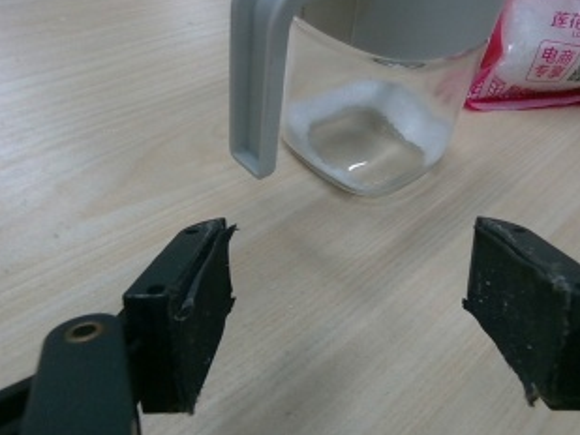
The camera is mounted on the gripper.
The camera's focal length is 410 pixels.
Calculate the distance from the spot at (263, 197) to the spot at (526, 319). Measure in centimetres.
13 cm
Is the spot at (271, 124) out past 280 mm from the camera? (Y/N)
N.
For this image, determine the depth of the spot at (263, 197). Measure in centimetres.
Somewhere near 18 cm.
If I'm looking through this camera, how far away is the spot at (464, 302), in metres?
It's roughly 0.10 m from the lens.
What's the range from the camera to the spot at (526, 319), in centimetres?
Roughly 8 cm from the viewpoint.
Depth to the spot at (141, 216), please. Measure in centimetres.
Estimated at 17 cm.
